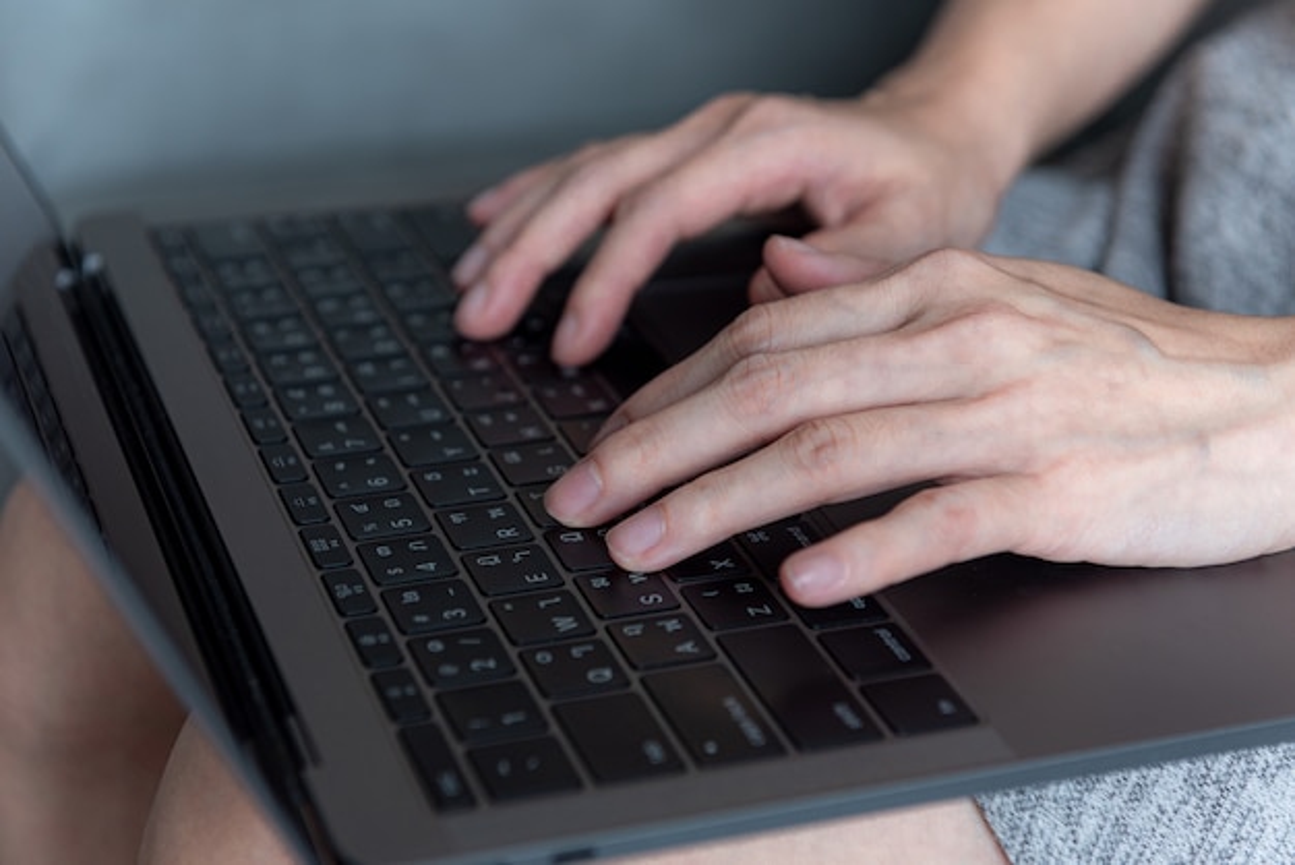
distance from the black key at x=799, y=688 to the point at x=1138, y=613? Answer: About 10.1 cm
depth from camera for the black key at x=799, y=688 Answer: About 66.3 cm
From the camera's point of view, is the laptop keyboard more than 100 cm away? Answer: No
